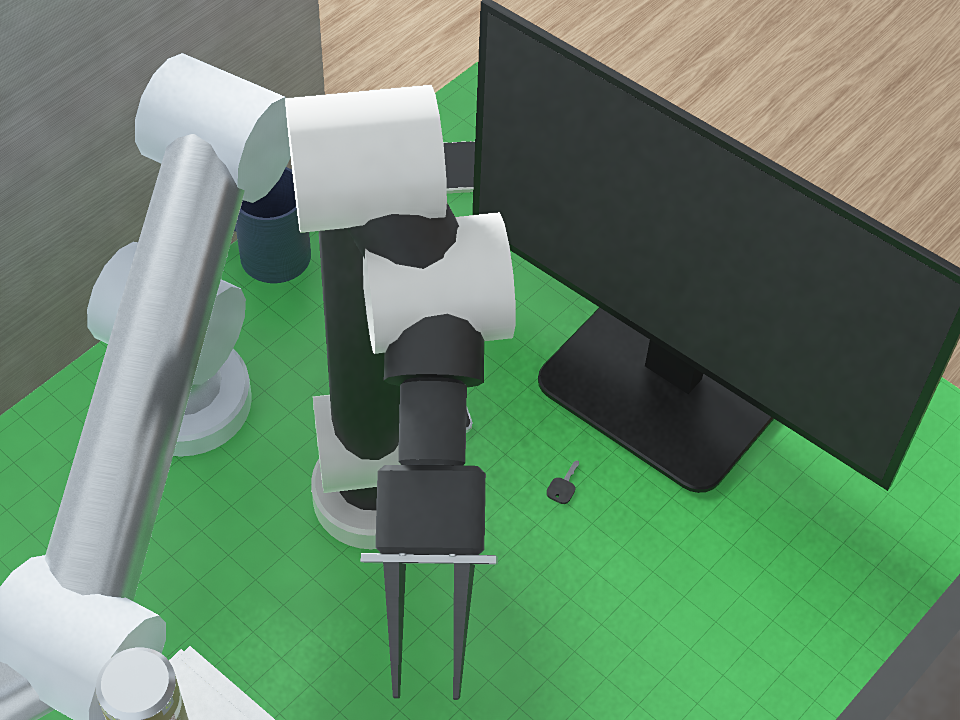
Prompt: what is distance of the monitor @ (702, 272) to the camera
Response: 1.49 m

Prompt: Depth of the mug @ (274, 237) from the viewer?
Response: 1.67 m

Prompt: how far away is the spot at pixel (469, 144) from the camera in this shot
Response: 1.84 m

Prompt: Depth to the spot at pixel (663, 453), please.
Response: 1.61 m

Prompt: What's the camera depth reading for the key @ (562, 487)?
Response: 1.59 m

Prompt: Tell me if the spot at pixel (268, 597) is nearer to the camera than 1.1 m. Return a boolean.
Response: false

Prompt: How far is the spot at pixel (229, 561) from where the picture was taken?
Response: 1.54 m

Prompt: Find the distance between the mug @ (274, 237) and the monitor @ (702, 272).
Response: 0.46 m

